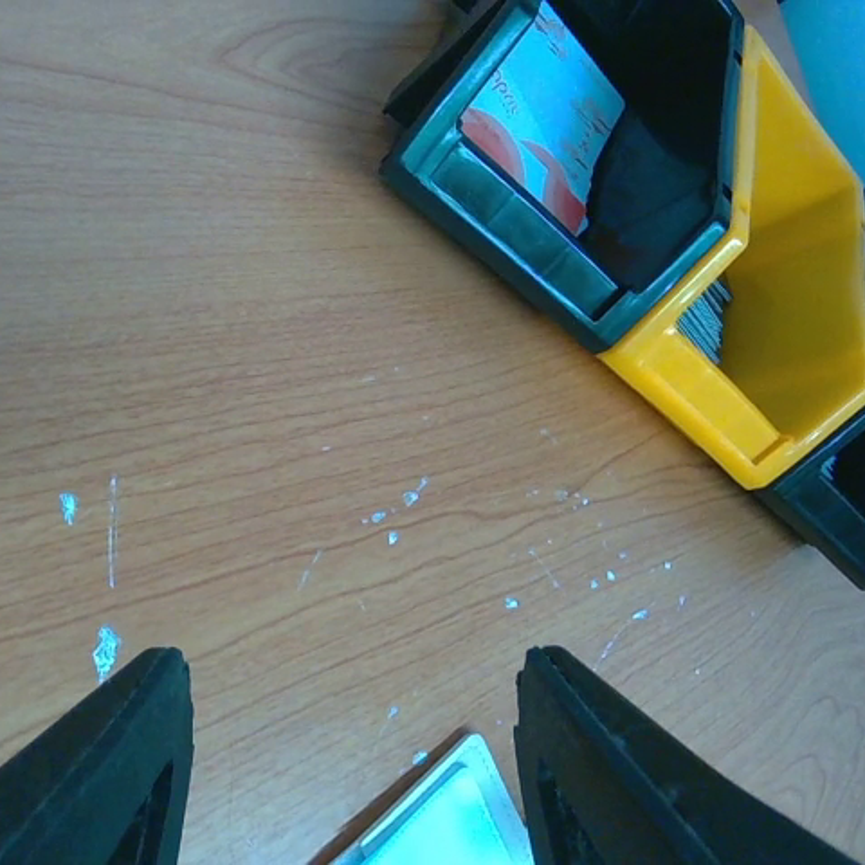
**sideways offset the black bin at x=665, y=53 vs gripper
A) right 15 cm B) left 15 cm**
A)

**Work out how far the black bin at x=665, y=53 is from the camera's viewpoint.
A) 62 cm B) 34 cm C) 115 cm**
B)

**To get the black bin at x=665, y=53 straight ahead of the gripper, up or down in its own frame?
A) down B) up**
B)

